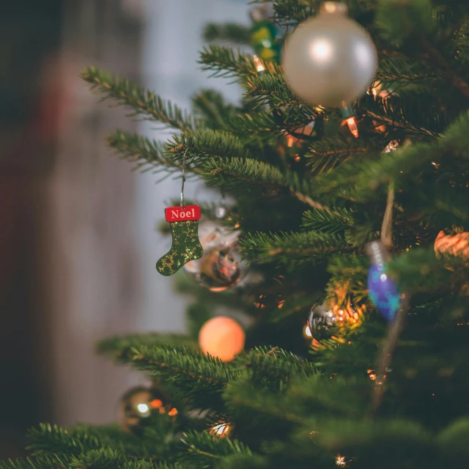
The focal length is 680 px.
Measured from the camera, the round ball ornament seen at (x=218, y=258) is 56.3 centimeters away.
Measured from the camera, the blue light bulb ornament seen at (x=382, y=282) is 40.3 centimeters away.
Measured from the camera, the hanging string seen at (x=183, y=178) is 47.6 centimeters away.
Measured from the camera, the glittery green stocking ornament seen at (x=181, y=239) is 48.6 centimeters away.
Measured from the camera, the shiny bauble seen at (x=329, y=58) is 39.6 centimeters away.
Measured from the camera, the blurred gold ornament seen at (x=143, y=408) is 59.1 centimeters away.
